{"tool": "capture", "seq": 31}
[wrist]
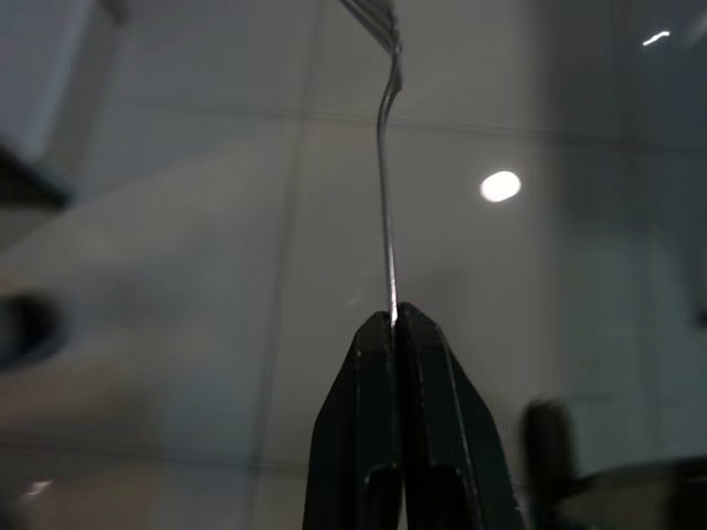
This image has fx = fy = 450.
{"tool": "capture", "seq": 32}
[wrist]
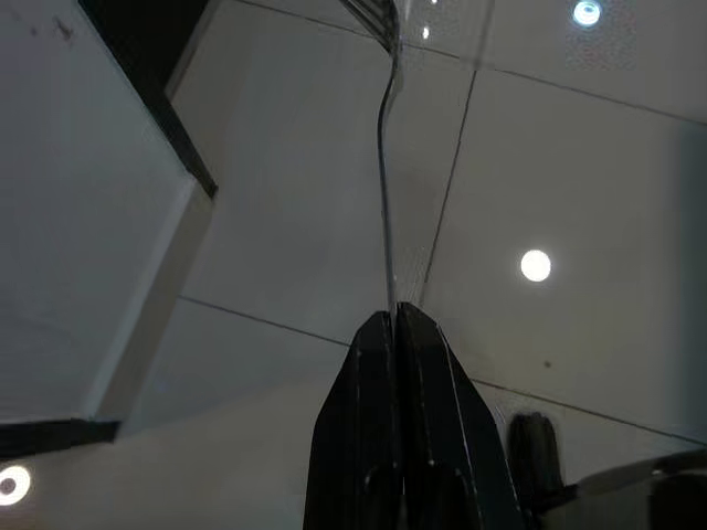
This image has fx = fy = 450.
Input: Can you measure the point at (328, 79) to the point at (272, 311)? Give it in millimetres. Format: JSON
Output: {"estimate_mm": 450}
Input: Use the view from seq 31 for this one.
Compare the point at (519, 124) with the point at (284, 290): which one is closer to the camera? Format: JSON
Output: {"estimate": "point at (284, 290)"}
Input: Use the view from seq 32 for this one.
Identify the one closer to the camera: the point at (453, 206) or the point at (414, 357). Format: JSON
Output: {"estimate": "point at (414, 357)"}
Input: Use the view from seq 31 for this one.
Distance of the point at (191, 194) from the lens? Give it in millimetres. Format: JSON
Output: {"estimate_mm": 806}
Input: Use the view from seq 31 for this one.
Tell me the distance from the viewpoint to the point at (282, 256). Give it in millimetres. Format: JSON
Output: {"estimate_mm": 745}
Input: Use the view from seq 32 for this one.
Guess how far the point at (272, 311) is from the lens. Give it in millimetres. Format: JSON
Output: {"estimate_mm": 696}
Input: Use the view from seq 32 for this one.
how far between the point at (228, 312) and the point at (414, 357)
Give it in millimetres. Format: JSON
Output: {"estimate_mm": 642}
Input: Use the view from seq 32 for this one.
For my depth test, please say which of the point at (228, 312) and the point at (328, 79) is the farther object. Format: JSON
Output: {"estimate": "point at (328, 79)"}
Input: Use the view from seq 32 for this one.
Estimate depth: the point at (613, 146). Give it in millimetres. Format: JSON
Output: {"estimate_mm": 838}
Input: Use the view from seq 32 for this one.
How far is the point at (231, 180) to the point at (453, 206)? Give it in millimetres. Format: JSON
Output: {"estimate_mm": 378}
